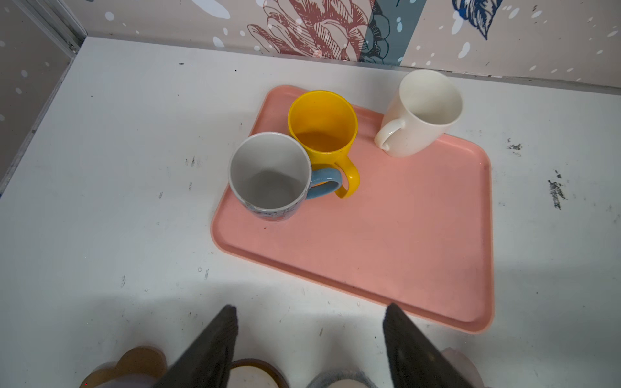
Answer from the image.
How wide is the plain white mug at (425, 107) from the gripper's point of view?
[A] 7.3 centimeters
[B] 3.5 centimeters
Answer: A
Distance from camera: which is greater, the blue handle at (326, 175) or the yellow mug at (322, 119)?
[A] the blue handle
[B] the yellow mug
Answer: B
